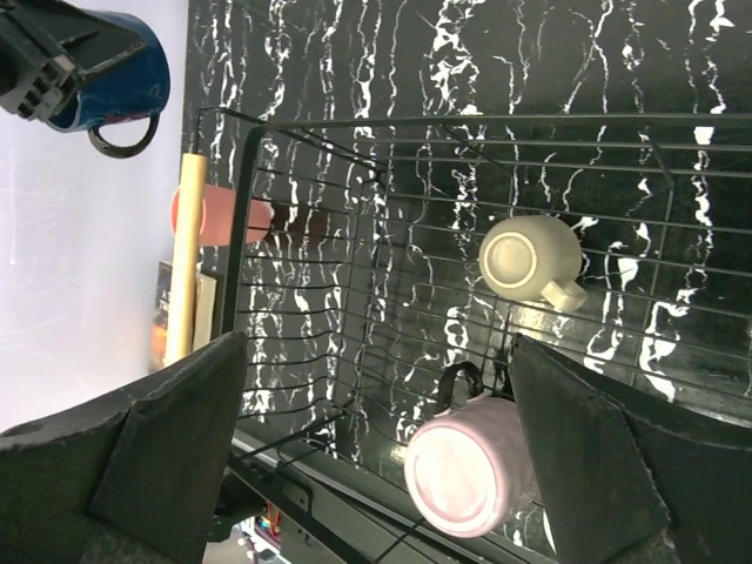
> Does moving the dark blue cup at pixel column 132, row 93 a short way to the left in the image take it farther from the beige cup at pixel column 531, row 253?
yes
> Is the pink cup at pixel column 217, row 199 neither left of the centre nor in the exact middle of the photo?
no
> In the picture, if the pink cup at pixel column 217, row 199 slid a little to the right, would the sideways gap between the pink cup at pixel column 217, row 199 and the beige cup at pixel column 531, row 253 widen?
no
